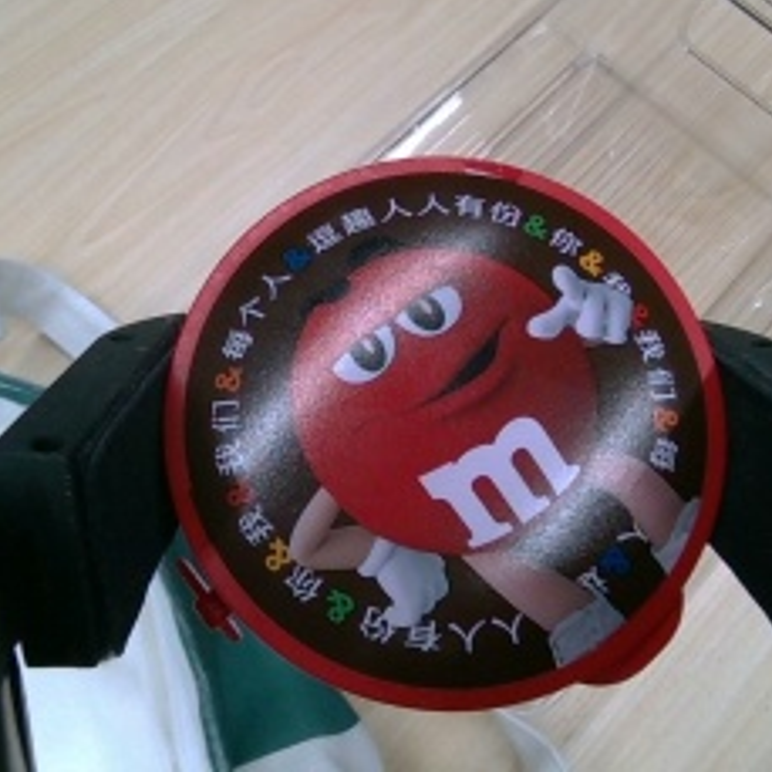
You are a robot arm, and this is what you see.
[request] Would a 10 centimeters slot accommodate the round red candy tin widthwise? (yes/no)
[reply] yes
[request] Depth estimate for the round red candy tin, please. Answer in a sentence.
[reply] It's about 8.3 centimeters away.
